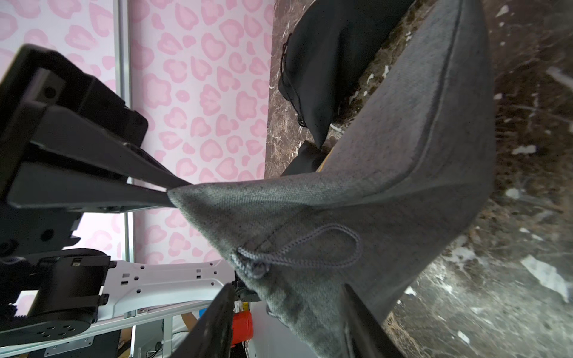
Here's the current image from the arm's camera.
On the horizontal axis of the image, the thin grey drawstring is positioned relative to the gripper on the left.
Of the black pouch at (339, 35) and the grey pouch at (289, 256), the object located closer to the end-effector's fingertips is the grey pouch.
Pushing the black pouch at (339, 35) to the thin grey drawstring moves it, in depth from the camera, closer
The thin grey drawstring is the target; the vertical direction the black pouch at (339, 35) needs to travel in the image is down.
